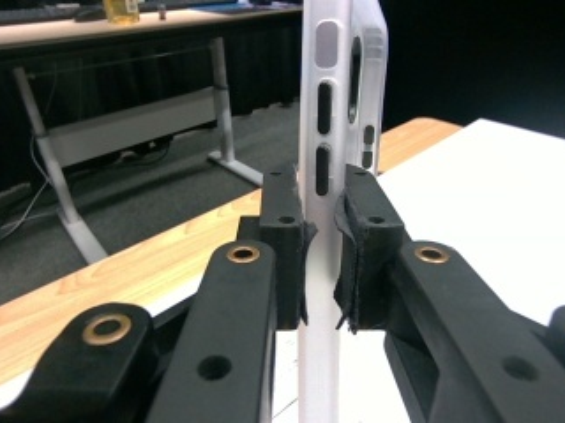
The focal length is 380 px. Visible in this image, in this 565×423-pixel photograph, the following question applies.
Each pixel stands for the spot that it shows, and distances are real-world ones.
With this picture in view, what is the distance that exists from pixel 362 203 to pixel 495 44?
1.097 metres

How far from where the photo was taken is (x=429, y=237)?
34.5cm

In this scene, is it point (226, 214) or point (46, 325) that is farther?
point (226, 214)

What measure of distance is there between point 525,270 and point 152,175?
1.685 meters

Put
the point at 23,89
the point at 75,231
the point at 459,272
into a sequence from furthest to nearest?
the point at 75,231 > the point at 23,89 > the point at 459,272

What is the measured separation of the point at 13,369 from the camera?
0.855ft

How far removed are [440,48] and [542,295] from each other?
3.284 feet

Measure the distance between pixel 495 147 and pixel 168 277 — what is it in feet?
1.443

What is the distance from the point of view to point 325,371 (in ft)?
0.339

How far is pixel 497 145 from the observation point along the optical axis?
0.504 m

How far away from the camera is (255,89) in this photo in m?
2.315

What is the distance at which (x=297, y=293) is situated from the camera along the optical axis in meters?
0.087

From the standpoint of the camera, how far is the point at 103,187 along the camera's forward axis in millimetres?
1684

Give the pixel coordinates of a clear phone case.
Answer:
(338, 106)

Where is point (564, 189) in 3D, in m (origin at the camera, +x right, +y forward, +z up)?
(0.306, 0.409, 0.024)

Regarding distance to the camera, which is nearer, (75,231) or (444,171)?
(444,171)

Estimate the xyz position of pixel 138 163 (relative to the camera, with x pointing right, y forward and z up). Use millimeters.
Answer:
(-707, 1891, 239)

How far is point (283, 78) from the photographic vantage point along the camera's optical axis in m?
2.428
